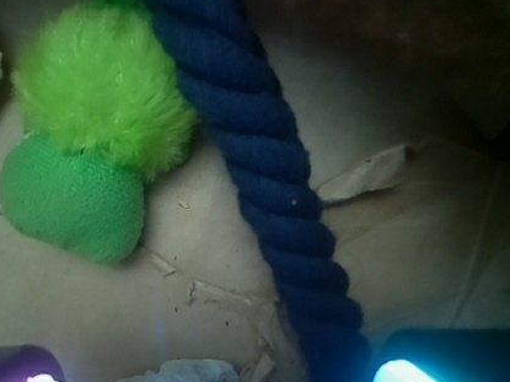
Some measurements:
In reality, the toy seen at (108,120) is 4.2 cm wide.
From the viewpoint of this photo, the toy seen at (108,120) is 8.7 cm away.
